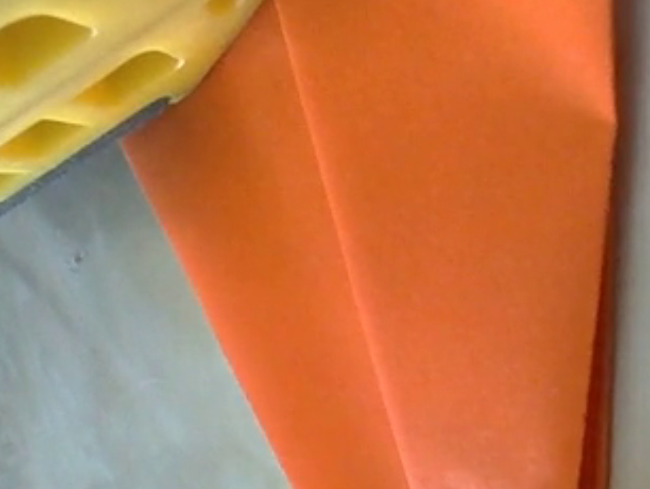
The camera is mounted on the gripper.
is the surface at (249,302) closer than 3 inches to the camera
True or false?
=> False.
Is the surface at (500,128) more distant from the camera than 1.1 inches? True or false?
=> True.
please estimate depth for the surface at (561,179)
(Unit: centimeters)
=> ~6.2 centimeters.
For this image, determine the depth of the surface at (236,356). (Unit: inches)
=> ~4.1 inches.
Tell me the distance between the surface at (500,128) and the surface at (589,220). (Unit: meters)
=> ~0.010 meters.
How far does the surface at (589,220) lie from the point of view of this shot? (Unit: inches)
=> ~2.4 inches.
